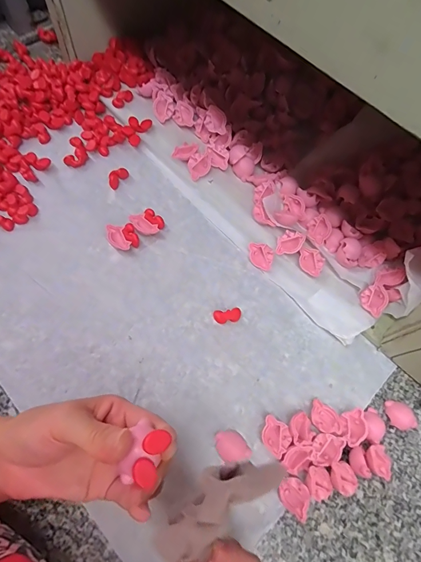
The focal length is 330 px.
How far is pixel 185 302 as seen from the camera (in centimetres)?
38.9

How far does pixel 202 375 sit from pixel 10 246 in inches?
10.65

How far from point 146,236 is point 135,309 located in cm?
9.5

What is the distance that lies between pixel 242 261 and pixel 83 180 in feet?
0.768

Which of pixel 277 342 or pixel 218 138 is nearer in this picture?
pixel 277 342

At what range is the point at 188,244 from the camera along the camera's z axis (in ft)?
1.361

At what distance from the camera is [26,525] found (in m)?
0.296

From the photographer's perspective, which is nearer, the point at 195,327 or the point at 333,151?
the point at 195,327

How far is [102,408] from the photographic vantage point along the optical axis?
0.788 feet

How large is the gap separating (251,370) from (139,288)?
15.9cm

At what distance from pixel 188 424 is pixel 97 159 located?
357mm

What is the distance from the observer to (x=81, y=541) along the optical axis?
298 millimetres

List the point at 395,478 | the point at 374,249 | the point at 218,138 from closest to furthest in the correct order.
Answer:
the point at 395,478, the point at 374,249, the point at 218,138

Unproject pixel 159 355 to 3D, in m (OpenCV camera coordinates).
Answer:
(-0.055, 0.082, 0.364)

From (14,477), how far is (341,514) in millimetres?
298

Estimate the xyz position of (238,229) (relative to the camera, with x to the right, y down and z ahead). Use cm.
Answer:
(3.7, -6.7, 43.0)

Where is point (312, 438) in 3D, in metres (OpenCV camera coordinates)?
(0.104, 0.161, 0.339)

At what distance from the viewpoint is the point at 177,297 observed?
15.35 inches

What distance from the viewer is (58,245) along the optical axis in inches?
15.59

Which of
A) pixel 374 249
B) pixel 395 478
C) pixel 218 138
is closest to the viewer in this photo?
pixel 395 478

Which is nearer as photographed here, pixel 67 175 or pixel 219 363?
pixel 219 363

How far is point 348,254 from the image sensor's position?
0.393 metres

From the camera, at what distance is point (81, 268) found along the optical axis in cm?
38.9
